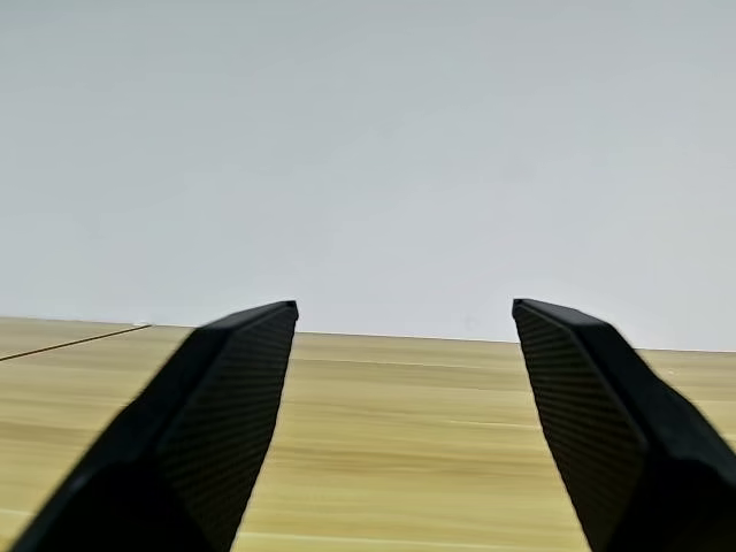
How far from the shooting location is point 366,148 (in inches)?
21.92

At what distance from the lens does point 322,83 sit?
1.773 feet

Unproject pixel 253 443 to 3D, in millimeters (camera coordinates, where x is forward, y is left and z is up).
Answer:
(78, 27, -33)

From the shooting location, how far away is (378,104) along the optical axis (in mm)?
542

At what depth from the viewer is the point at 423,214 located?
57.4 centimetres

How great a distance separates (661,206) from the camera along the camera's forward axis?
557 millimetres

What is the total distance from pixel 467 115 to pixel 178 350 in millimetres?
583

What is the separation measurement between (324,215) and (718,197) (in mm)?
634

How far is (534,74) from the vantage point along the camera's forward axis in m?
0.53

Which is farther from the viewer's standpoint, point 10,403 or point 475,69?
point 475,69

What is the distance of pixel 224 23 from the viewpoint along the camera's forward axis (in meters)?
0.54

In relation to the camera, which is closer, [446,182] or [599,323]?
[599,323]

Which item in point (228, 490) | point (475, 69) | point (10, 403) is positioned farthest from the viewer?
point (475, 69)

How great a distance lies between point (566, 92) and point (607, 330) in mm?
608

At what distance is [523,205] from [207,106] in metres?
0.53

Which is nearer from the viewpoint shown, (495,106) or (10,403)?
(10,403)

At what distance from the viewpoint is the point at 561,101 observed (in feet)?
1.74

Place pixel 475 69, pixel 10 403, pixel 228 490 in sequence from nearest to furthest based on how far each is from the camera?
pixel 228 490, pixel 10 403, pixel 475 69

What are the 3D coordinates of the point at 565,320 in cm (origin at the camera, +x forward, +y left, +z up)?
(7.3, -4.0, -0.5)

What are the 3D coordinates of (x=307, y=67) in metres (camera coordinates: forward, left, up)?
(0.538, 0.105, 0.351)

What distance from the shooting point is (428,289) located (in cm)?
60.5

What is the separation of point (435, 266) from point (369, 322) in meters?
0.15

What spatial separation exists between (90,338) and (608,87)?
914 millimetres
